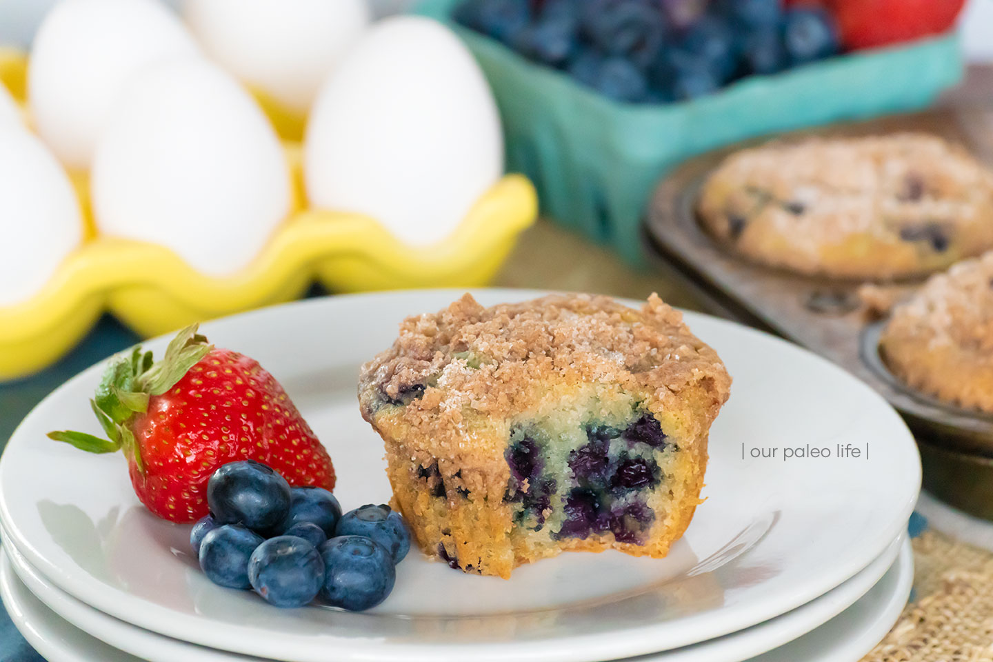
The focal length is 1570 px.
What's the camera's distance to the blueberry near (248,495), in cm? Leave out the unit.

27.6

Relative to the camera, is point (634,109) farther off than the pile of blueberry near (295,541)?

yes

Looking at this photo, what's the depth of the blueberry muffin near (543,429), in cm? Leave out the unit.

28.9

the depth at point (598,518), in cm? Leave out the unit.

29.7

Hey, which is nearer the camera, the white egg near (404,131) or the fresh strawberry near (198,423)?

fresh strawberry

